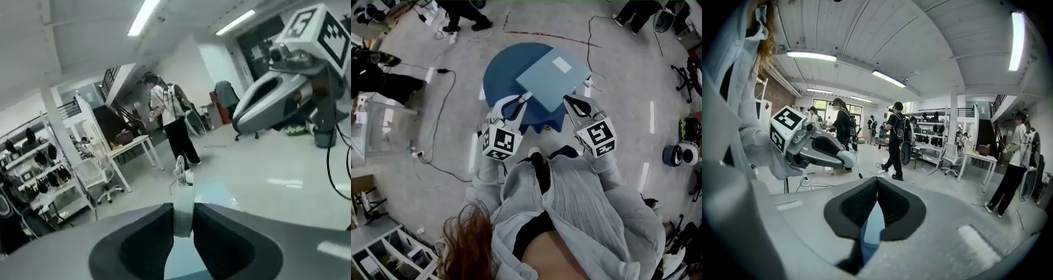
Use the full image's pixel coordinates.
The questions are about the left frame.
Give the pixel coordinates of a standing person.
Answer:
[170, 123]

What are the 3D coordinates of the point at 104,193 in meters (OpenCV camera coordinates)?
(-1.309, 0.980, 2.430)

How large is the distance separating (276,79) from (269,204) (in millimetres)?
1211

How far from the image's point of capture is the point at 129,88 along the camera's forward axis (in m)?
5.14

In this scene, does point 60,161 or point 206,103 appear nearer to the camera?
point 60,161

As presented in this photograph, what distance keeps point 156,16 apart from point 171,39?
118.7 cm

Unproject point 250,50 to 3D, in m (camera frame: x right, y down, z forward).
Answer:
(2.532, -3.030, 4.054)

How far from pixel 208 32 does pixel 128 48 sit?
222.7 centimetres

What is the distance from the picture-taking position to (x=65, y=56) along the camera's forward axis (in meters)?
2.05

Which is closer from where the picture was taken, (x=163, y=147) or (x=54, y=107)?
(x=54, y=107)

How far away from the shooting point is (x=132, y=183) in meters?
2.59

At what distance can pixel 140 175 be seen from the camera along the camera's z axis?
9.263ft

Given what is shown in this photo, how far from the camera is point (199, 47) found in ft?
10.31

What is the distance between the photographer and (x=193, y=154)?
2.16 metres

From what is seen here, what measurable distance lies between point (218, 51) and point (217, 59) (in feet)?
1.12

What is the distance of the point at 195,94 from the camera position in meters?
3.83

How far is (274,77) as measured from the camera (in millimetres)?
167

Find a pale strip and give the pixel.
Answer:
(182, 221)
